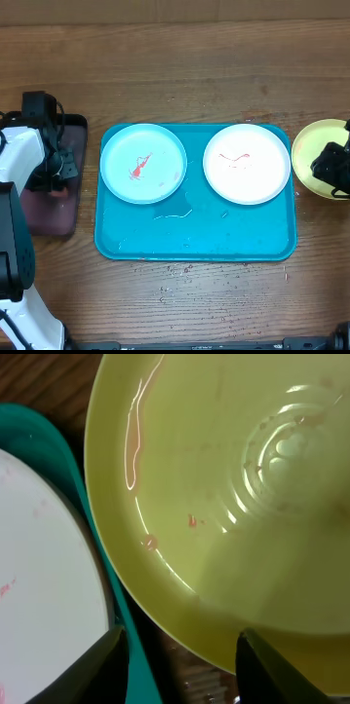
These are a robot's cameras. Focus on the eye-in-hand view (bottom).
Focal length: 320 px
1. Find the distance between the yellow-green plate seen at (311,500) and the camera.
I'd say 0.134 m.
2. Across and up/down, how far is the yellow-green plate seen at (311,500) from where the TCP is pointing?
0.055 m right and 0.026 m up in the end effector's frame.
